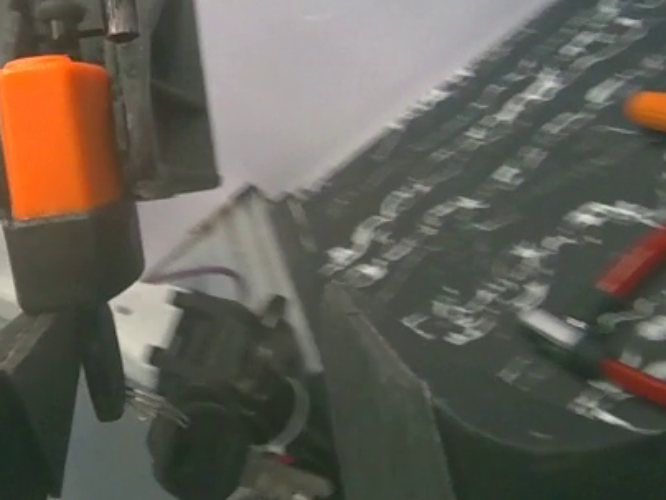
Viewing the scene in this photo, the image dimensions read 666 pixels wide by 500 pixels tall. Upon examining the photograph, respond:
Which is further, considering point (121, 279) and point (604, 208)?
point (604, 208)

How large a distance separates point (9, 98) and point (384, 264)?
0.545 meters

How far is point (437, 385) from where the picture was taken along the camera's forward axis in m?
0.091

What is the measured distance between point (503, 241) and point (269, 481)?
25.6 cm

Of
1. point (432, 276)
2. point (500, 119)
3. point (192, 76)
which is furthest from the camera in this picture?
point (500, 119)

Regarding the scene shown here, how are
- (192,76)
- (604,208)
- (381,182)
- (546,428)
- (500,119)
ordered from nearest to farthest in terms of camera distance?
(546,428), (192,76), (604,208), (500,119), (381,182)

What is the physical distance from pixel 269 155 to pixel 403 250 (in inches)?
9.53

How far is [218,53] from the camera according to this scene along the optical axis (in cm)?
72.5

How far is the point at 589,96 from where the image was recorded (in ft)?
2.037

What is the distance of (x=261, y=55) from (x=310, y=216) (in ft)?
0.580

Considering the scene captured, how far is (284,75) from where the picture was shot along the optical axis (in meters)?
0.759

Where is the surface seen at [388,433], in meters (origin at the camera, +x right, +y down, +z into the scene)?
(0.007, 0.024, 0.097)

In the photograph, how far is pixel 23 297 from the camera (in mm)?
116

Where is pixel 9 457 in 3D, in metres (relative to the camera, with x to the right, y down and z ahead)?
(-0.042, 0.027, 0.089)

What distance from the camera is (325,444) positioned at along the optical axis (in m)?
0.560

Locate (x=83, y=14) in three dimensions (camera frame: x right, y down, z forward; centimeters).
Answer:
(-5.1, -4.9, 13.9)

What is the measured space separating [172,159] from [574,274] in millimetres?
406

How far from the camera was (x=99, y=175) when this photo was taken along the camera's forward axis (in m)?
0.117

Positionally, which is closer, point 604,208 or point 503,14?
point 604,208

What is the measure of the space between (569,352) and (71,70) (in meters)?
0.420

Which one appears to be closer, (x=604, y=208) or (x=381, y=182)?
(x=604, y=208)

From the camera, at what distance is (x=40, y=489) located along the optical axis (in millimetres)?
107

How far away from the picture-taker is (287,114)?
31.08 inches
